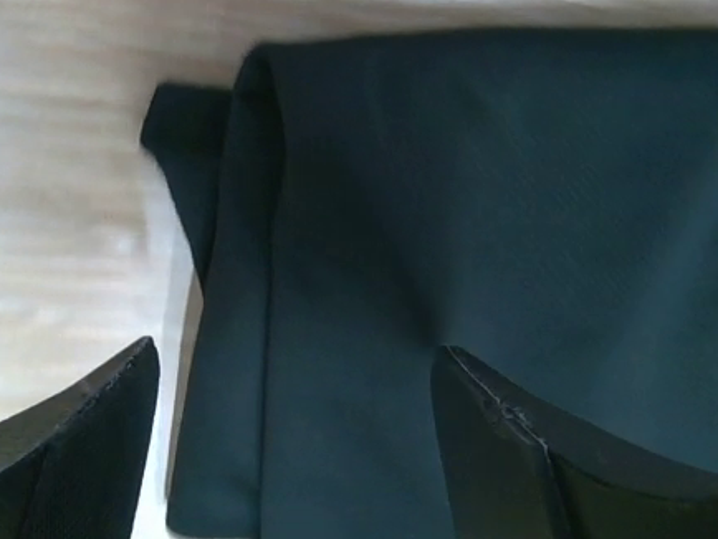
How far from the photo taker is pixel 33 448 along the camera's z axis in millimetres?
80

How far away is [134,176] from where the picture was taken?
0.152m

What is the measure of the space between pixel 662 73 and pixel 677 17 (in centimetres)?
1.6

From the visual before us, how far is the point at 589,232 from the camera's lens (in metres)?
0.184

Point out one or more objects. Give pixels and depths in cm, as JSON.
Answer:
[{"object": "folded black t-shirt", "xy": [512, 252], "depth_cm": 18.2}]

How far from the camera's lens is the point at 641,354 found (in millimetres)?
212

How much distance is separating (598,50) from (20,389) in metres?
0.177

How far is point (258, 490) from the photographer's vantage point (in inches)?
8.37

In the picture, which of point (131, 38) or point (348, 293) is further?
point (348, 293)

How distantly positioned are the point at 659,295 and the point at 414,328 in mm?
76

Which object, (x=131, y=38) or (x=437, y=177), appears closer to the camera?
(x=131, y=38)

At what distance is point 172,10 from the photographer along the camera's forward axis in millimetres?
133

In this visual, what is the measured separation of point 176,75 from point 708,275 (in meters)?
0.164

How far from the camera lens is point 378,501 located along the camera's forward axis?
0.736 feet

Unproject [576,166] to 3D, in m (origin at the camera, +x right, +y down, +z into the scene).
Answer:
(0.056, -0.027, 0.172)

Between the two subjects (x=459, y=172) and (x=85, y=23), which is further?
(x=459, y=172)

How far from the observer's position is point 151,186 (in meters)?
0.154

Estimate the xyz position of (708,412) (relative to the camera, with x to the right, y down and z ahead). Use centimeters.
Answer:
(12.1, 5.0, 23.2)
